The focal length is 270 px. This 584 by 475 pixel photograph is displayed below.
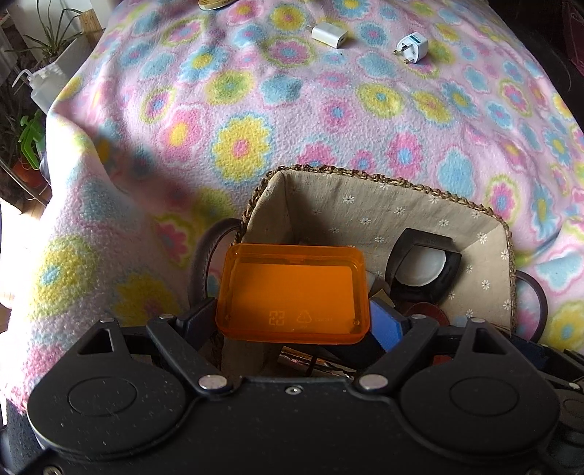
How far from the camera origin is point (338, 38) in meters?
0.278

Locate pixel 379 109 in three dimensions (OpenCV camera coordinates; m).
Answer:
(0.083, -0.125, 0.238)

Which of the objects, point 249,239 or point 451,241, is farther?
point 451,241

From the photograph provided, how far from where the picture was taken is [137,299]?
12.9 centimetres

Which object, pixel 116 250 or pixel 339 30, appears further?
pixel 339 30

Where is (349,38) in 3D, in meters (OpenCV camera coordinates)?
(0.077, -0.277, 0.301)

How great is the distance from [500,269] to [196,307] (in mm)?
242

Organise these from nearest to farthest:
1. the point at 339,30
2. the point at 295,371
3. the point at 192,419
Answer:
the point at 192,419, the point at 295,371, the point at 339,30

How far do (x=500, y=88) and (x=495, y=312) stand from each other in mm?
348

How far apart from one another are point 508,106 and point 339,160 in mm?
311

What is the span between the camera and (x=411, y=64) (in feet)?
0.974

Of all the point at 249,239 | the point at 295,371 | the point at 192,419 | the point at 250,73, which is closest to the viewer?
the point at 192,419

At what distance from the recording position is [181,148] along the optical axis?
0.773 feet

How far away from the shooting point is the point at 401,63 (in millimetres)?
293

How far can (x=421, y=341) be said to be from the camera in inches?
3.04

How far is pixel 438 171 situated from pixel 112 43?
481 mm

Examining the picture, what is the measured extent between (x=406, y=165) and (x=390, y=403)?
0.224m

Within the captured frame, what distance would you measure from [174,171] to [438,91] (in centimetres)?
32.7

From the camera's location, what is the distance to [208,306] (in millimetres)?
123

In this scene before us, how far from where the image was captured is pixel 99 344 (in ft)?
0.246

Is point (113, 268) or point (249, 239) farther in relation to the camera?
point (249, 239)

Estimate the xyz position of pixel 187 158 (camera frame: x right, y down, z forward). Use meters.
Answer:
(-0.102, -0.076, 0.239)

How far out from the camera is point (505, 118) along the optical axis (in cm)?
27.0
